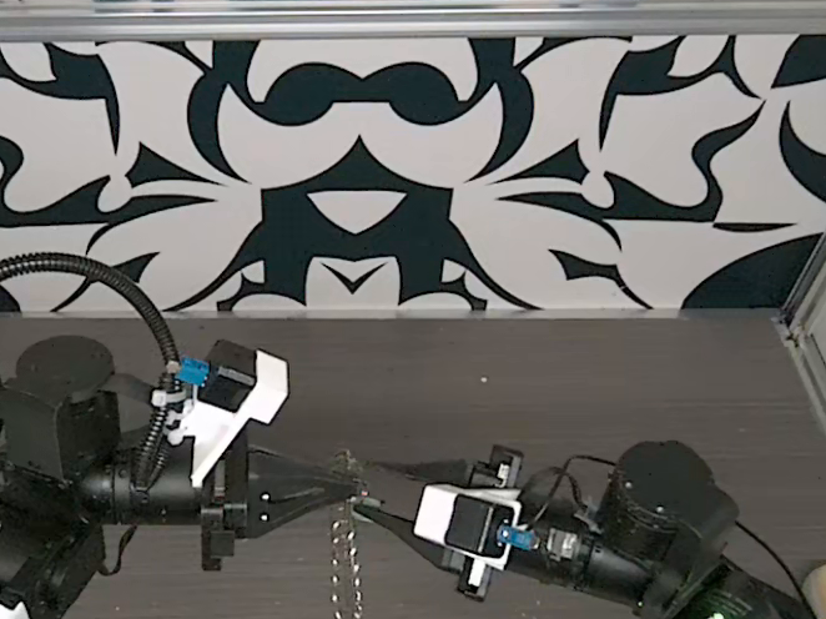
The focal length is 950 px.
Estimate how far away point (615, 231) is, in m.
1.183
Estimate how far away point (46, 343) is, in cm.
57.1
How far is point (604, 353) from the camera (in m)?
1.257
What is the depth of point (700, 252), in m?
1.202
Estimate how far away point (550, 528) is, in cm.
59.7
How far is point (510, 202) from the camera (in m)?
1.151
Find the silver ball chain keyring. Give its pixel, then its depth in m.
(348, 613), 0.655 m
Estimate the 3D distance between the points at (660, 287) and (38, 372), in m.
0.946
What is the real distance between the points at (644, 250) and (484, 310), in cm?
21.5
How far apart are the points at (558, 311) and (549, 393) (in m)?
0.123
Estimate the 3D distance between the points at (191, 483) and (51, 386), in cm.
10.9
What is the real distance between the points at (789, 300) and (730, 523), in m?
0.869
